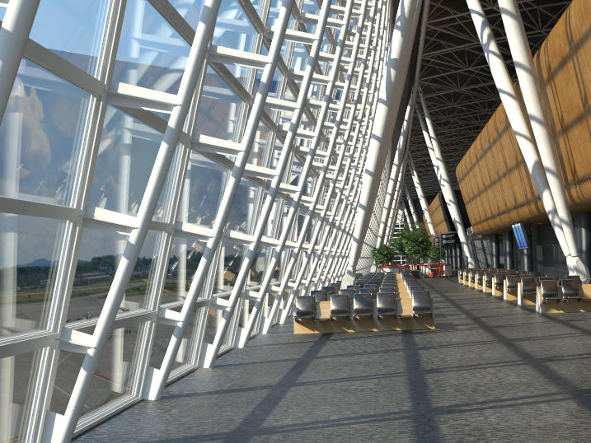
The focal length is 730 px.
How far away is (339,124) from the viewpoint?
17.1m

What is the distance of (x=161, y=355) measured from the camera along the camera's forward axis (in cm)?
1000

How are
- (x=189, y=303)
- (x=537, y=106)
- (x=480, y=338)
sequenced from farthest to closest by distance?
(x=537, y=106) > (x=480, y=338) > (x=189, y=303)

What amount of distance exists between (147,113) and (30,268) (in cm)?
233

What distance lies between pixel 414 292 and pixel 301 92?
6669 millimetres

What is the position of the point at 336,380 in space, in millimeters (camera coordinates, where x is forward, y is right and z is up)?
(9867, 568, -2198)

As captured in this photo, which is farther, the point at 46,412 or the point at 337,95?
the point at 337,95

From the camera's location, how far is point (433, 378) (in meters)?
9.67

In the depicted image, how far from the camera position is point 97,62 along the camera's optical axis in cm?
647

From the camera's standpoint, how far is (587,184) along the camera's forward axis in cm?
2129

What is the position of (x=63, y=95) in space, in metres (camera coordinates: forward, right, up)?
(5.96, -1.85, 1.00)

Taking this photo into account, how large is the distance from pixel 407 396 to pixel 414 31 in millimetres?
21141

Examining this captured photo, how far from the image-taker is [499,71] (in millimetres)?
26321

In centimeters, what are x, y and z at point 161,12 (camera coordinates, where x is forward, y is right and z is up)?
(769, -137, 213)

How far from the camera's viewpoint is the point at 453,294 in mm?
30689

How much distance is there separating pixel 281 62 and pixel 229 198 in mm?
5394

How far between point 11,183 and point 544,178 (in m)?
22.5

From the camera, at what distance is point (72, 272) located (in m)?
6.52

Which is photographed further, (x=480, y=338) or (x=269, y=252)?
(x=269, y=252)

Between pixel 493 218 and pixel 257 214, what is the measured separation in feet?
95.4

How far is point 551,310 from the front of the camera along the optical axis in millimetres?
19156

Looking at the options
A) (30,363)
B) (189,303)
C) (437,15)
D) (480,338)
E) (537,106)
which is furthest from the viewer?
(437,15)

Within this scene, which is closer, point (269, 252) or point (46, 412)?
point (46, 412)
